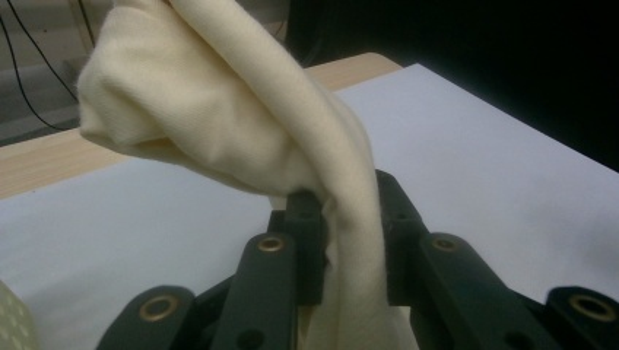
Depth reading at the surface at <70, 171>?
12.5 inches
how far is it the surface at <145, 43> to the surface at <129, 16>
0.3 inches
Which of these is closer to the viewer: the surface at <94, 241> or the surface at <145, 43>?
The surface at <145, 43>
